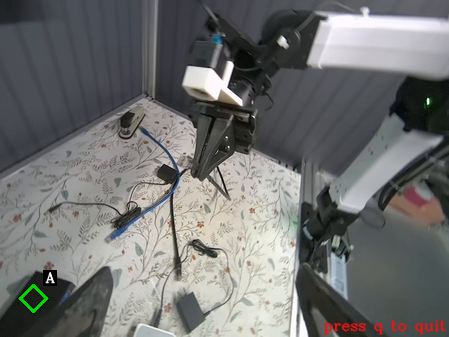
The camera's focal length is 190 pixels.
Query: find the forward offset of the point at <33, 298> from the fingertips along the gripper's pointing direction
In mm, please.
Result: 126 mm
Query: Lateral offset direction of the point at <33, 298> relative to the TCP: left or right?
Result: Left
